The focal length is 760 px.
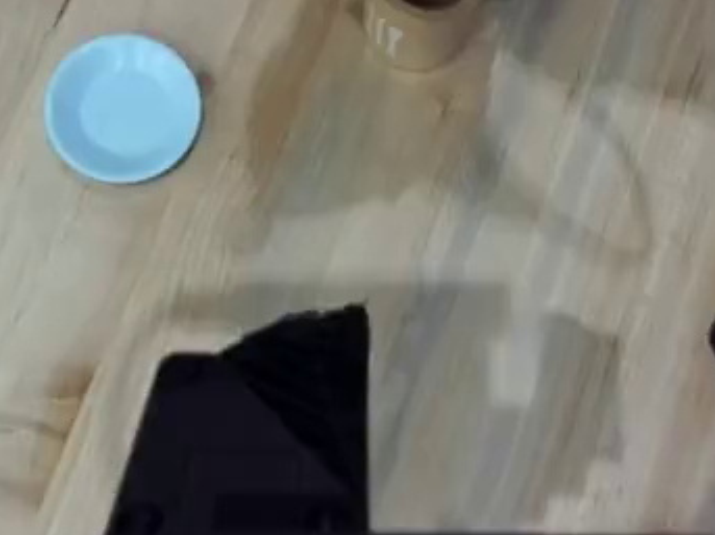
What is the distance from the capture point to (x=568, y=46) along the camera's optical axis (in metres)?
0.42

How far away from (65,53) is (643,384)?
0.35 meters

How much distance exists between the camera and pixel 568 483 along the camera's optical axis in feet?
1.28

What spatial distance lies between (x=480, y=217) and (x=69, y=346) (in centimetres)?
22.3

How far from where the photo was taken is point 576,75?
0.42 metres

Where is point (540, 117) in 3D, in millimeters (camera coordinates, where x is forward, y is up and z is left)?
(416, 82, -101)

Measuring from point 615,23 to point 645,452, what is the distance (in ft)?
0.77

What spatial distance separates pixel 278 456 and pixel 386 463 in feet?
0.92

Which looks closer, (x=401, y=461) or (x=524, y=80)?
(x=401, y=461)

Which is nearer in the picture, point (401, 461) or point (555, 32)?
point (401, 461)

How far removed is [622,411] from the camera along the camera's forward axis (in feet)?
1.30

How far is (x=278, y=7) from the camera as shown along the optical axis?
0.42 meters

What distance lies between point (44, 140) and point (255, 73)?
11.5 cm

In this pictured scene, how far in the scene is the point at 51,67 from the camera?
1.331 ft

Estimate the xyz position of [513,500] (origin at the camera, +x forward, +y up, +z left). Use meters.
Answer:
(0.389, -0.121, -0.081)

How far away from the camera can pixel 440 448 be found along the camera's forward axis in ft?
1.28

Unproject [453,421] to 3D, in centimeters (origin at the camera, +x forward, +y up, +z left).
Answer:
(39.3, -8.0, -5.0)

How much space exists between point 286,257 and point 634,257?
0.19 metres

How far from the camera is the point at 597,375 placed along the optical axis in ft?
1.31

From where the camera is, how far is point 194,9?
41.3 cm

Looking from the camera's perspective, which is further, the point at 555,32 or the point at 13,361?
the point at 555,32
